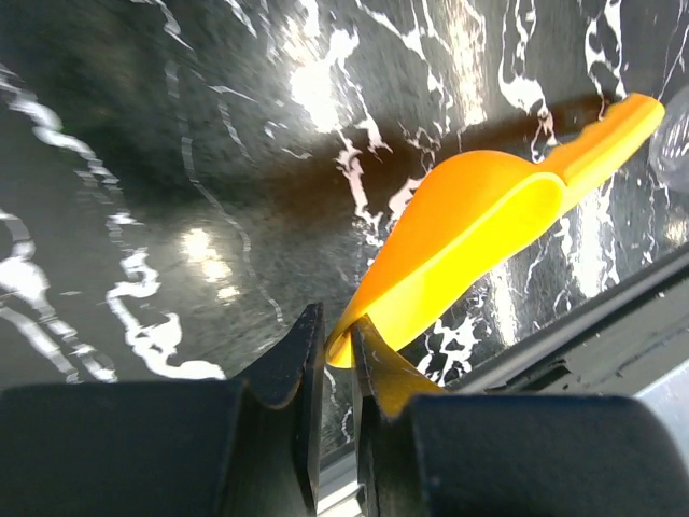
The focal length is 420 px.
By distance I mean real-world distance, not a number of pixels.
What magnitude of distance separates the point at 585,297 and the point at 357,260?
20.0 centimetres

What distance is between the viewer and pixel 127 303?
0.18 meters

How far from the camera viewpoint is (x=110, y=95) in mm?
150

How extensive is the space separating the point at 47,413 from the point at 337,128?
0.17 m

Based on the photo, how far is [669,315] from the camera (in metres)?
0.37

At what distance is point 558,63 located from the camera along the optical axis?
0.21 m

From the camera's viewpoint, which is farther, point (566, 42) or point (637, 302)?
point (637, 302)

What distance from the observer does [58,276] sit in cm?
17.0

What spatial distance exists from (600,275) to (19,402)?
352mm

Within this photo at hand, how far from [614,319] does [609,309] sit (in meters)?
0.01

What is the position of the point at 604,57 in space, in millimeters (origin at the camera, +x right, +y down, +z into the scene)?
(140, -111, 225)

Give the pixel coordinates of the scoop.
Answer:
(474, 226)

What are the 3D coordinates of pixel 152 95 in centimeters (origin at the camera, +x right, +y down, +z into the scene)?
(-7.2, -6.2, 15.5)

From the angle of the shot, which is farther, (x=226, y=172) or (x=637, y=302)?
(x=637, y=302)

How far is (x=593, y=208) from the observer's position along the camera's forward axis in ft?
0.90

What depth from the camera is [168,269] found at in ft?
0.61

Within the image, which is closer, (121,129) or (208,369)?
(121,129)

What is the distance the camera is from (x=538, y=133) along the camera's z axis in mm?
230
